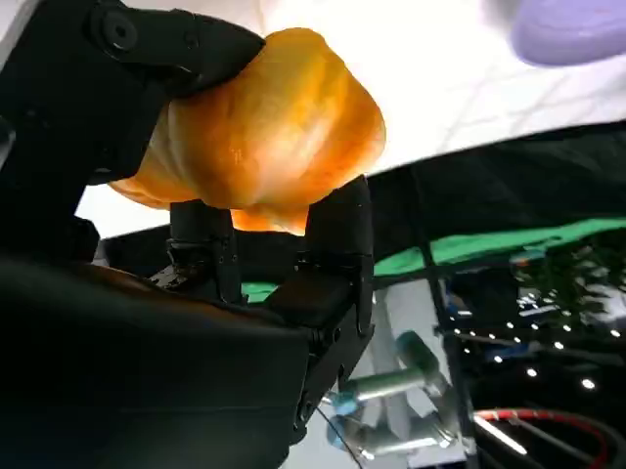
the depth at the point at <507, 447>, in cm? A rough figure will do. 361 cm
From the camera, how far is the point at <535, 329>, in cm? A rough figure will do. 477 cm
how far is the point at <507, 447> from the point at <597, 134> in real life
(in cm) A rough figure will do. 371 cm
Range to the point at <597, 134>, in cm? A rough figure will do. 89 cm
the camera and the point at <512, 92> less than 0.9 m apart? Yes
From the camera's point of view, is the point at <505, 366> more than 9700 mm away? No
